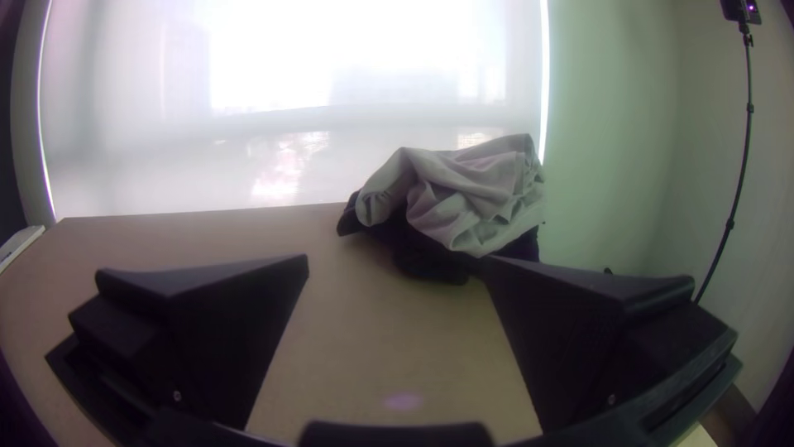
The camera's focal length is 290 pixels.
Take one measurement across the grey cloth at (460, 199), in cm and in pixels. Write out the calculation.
Actual size ≈ 24.8 cm
Endpoints: (355, 212), (544, 190)
Size in the image = √((544 − 355)² + (212 − 190)²) = 190 px
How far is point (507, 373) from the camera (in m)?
0.188
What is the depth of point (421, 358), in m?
0.213
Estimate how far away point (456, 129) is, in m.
0.682
